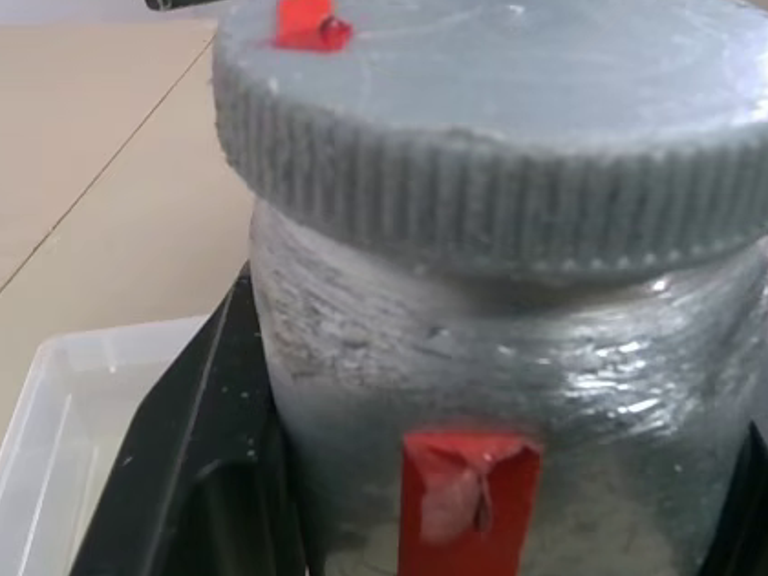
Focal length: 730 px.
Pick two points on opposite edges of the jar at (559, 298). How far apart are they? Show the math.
Actual size ~ 4.3 cm
Edge pixels: (255, 289), (766, 305)
Size in pixels = sqrt((766 - 255)**2 + (305 - 289)**2) = 511 px
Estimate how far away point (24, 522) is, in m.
0.230
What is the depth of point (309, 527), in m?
0.067
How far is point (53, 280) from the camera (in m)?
0.368
